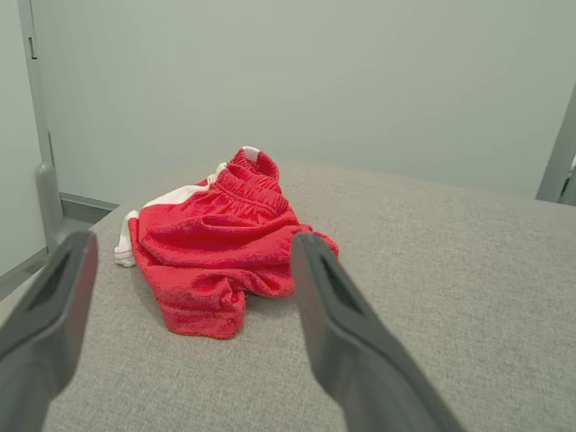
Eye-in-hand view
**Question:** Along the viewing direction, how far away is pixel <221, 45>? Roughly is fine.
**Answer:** 89 cm

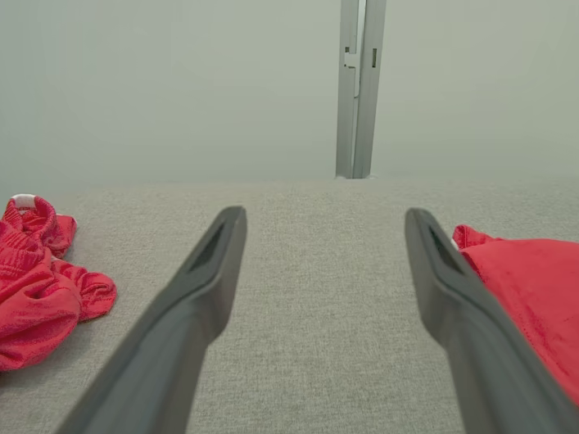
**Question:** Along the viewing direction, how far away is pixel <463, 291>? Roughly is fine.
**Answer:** 8 cm

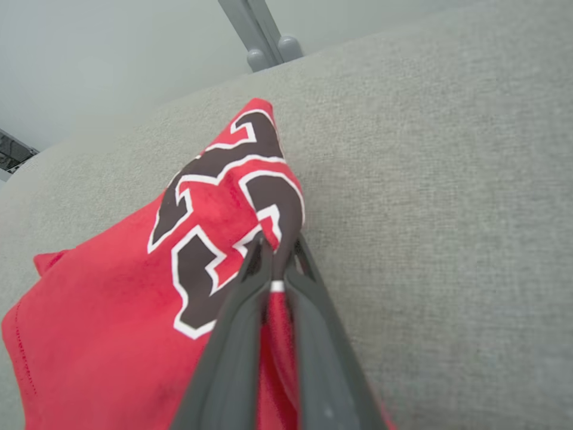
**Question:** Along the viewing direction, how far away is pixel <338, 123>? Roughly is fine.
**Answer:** 20 cm

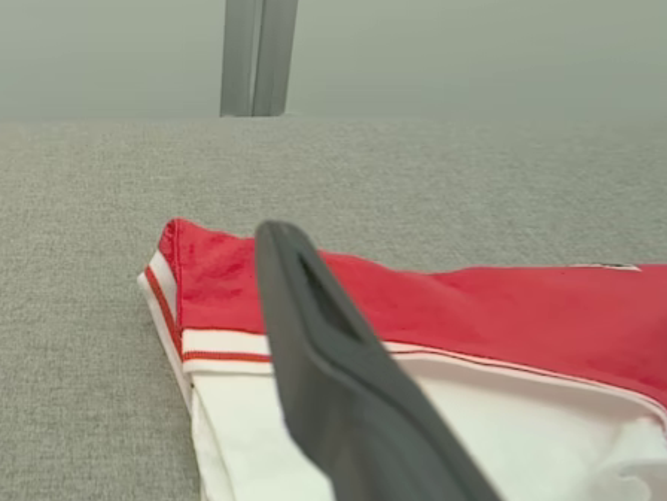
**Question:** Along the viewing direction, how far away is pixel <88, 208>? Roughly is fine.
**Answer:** 38 cm

